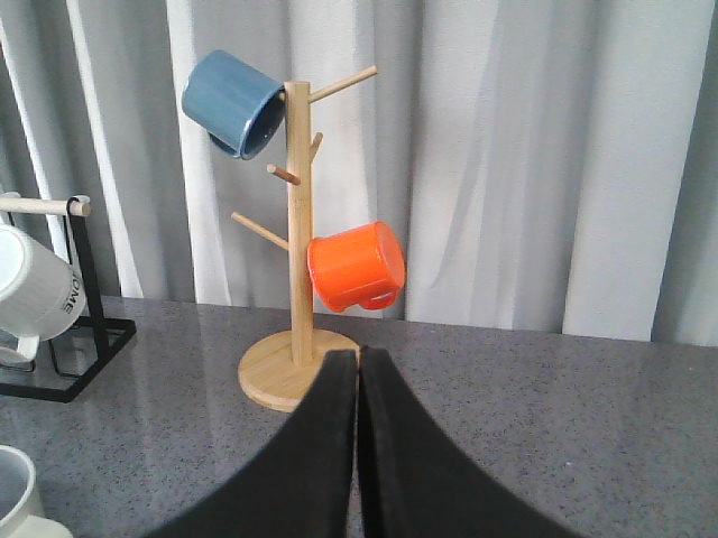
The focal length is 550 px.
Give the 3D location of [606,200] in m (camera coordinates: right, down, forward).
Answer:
(0.258, -0.058, 0.572)

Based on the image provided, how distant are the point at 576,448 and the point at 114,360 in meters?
0.464

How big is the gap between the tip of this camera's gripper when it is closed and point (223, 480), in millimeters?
374

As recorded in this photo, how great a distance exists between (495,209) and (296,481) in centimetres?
55.8

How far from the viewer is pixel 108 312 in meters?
0.688

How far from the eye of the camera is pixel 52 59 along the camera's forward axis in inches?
24.89

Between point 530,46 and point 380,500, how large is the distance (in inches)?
21.57

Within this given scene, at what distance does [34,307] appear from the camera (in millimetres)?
488

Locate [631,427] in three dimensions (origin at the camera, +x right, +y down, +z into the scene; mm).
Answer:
(249, 155, 504)

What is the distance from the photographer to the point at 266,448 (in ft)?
0.255

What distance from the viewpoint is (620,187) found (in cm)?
56.3

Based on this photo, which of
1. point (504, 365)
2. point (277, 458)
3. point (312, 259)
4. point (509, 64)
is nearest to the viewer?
point (277, 458)

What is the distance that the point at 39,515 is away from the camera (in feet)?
1.051

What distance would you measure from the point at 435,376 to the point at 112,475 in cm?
30.8

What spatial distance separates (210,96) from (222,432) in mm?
291

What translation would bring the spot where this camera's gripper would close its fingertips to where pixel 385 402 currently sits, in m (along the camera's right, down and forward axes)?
(0.002, -0.009, -0.029)

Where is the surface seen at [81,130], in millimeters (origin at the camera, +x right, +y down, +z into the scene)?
(-327, -150, 666)

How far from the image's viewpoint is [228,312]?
2.265 ft

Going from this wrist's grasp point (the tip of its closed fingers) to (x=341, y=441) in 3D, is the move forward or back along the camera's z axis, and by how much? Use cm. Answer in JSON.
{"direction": "back", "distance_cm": 3.8}

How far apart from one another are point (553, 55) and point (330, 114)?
0.228 metres

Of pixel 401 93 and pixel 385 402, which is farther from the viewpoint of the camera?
pixel 401 93

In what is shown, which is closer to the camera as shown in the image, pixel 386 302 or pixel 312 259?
pixel 312 259

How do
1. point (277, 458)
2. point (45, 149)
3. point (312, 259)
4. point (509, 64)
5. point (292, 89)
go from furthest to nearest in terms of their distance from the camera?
point (45, 149)
point (509, 64)
point (312, 259)
point (292, 89)
point (277, 458)

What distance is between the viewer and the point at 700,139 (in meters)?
0.552

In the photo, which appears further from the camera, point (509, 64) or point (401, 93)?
point (401, 93)

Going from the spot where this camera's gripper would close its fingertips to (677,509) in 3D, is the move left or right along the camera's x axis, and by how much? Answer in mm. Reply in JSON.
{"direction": "right", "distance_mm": 240}

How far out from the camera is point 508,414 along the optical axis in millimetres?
518
